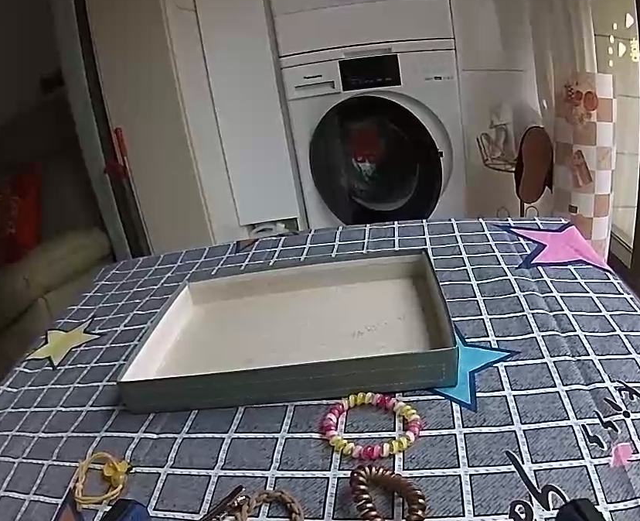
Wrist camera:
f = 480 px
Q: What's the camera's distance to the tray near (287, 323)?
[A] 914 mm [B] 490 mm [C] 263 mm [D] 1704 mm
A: B
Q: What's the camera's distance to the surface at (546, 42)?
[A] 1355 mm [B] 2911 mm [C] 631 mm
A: A
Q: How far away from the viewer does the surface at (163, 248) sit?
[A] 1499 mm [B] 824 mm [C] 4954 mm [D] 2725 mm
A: A
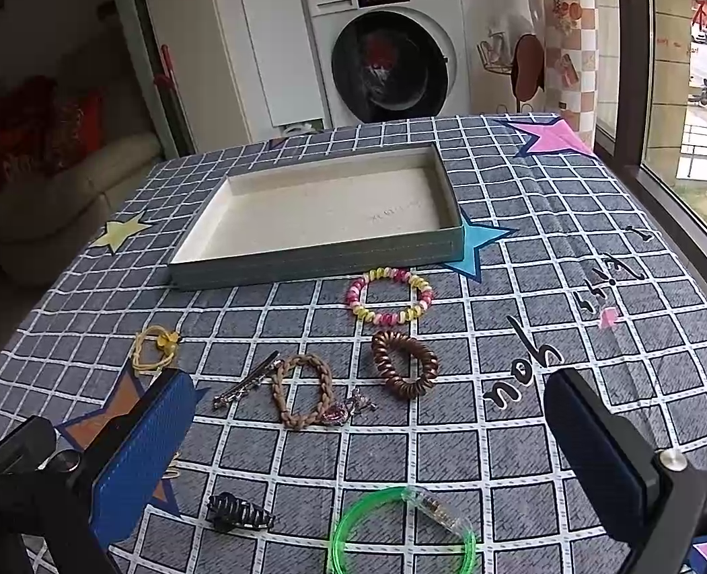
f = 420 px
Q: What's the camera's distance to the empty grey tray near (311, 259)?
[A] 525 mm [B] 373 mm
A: B
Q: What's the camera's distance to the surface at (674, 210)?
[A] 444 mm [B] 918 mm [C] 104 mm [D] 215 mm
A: B
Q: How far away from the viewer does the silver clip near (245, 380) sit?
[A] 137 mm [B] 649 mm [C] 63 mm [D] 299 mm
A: D
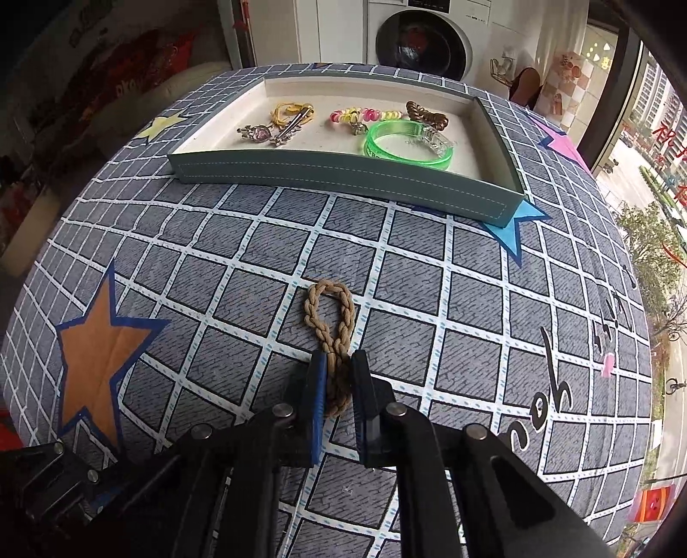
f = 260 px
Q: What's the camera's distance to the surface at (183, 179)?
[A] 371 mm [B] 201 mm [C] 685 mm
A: B
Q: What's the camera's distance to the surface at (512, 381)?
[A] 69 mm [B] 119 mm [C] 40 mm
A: B
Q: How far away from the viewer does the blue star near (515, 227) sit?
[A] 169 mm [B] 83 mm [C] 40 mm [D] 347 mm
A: A
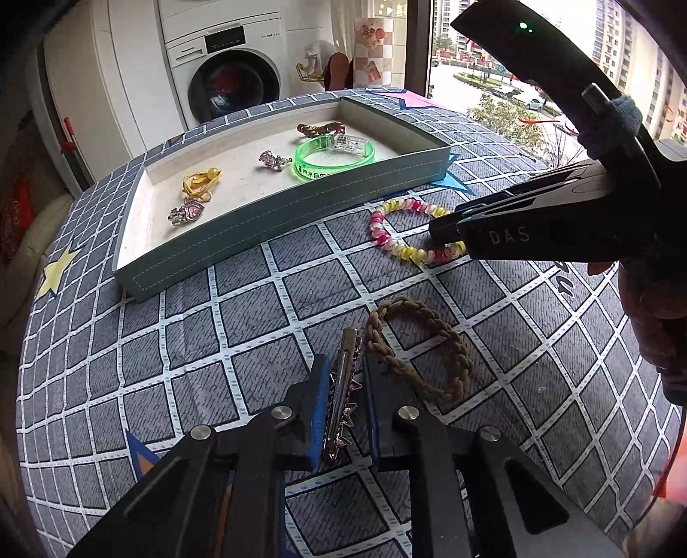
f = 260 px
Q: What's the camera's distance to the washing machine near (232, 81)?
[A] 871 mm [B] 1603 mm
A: A
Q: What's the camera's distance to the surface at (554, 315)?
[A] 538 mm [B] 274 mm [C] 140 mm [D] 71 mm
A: C
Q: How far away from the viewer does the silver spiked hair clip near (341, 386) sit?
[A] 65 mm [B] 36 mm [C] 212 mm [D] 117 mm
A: D
